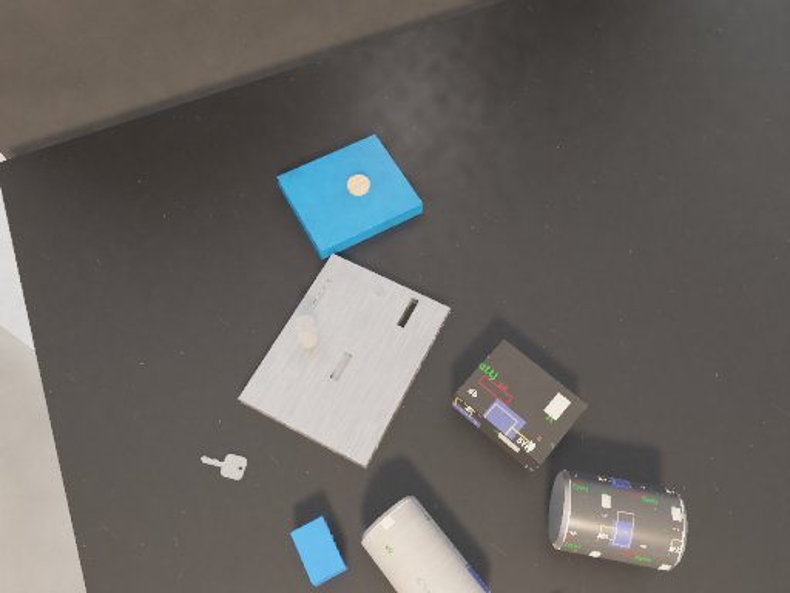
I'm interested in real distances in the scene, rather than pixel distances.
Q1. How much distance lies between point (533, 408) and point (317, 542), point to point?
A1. around 24.8 cm

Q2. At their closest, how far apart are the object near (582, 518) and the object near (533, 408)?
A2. around 1.8 cm

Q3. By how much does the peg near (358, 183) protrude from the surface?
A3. around 0.6 cm

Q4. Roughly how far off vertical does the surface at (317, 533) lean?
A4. around 89 degrees

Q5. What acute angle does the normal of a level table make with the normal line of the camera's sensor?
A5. around 26 degrees

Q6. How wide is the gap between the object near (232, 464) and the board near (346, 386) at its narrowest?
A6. around 4.9 cm

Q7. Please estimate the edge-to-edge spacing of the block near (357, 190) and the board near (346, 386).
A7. around 0.6 cm

